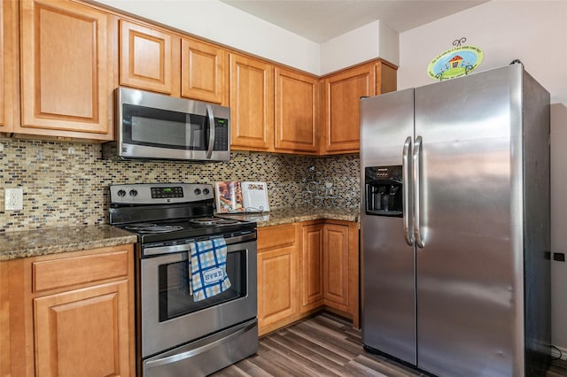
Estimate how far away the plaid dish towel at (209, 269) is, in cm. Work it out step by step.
Opposite edges: (209, 239), (209, 298)
Real size ≈ 33.6 cm
Size in the image = 298 − 239 = 59 px
Focal length ≈ 340 px
Distance = focal length × real size / size in the image = 340 × 33.6 / 59 = 193.6 cm
